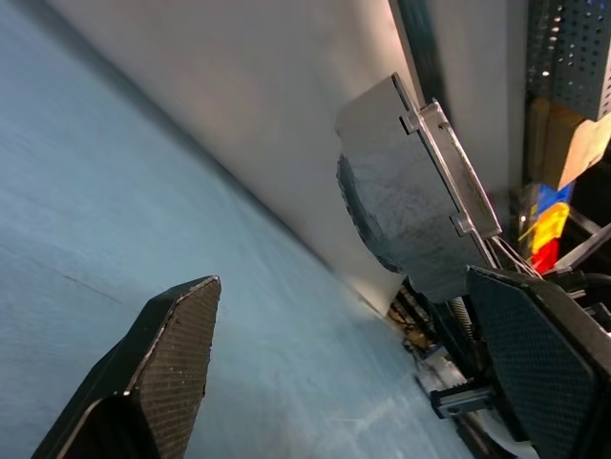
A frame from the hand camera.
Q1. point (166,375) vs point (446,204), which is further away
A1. point (446,204)

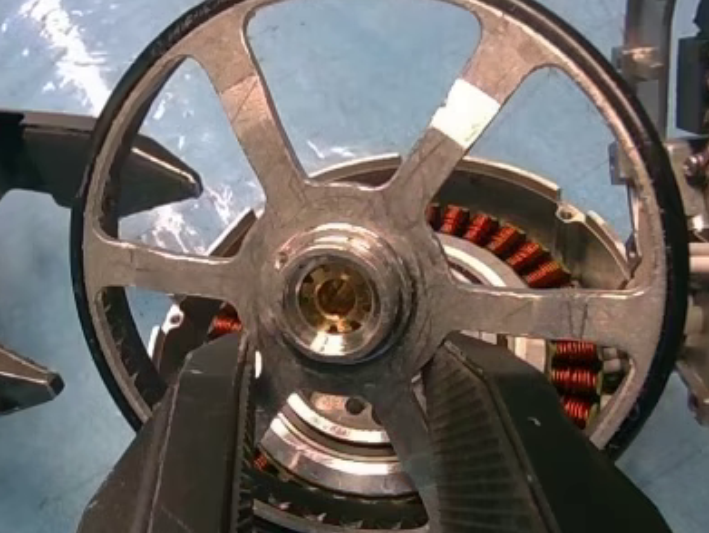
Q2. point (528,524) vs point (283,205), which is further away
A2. point (283,205)

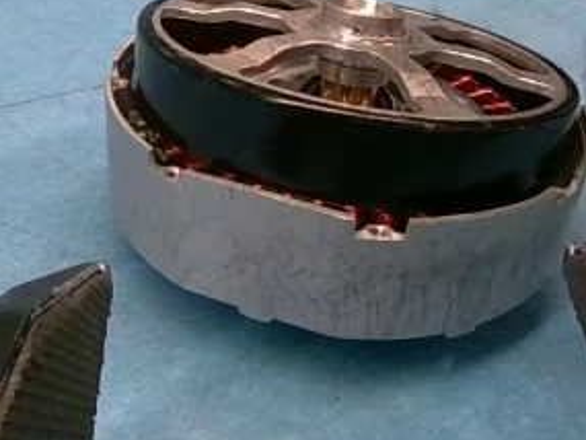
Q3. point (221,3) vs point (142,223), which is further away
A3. point (221,3)

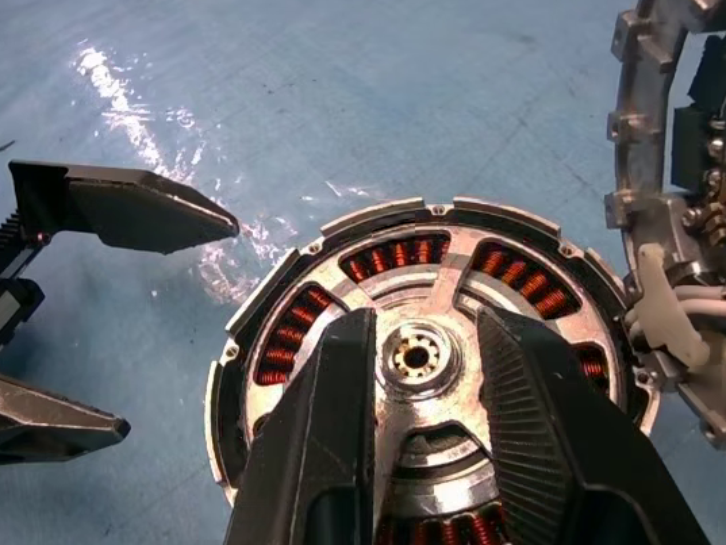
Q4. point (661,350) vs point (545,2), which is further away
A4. point (545,2)

